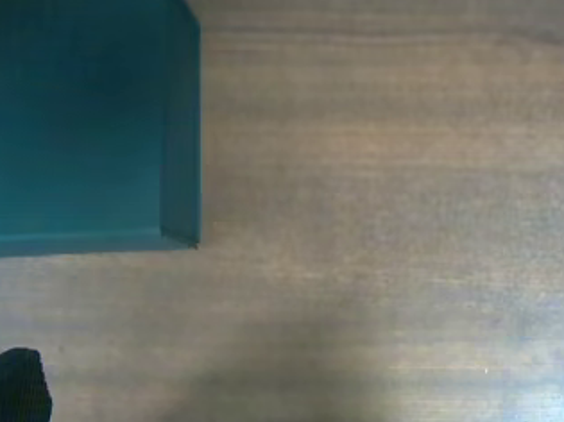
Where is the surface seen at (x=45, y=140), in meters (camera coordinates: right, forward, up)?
(-0.153, 0.389, 0.047)

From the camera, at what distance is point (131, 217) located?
372 mm

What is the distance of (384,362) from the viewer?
414 millimetres

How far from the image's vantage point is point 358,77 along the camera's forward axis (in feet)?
1.47

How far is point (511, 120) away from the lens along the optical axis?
16.60 inches

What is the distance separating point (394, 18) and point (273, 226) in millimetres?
191

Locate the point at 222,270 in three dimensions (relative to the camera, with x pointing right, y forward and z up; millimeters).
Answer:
(-43, 443, -44)

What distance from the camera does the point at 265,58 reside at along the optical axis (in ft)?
1.52

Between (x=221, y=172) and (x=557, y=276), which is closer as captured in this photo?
(x=557, y=276)

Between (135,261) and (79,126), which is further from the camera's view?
(135,261)

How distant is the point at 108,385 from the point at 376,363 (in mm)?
197

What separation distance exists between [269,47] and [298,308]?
0.21 meters

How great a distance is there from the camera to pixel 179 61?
1.374ft

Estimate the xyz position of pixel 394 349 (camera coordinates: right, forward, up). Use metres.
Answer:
(0.081, 0.414, -0.098)

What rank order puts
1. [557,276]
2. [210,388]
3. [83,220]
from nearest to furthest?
[83,220] < [557,276] < [210,388]

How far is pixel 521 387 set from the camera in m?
0.40

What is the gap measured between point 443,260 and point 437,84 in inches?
5.28

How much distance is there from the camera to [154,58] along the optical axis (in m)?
0.39

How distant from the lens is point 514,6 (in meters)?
0.43

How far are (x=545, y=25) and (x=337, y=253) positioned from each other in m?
0.24

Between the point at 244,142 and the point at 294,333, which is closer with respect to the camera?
the point at 294,333

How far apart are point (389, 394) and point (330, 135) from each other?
0.19 metres

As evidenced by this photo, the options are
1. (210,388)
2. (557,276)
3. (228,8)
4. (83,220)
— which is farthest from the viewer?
(228,8)
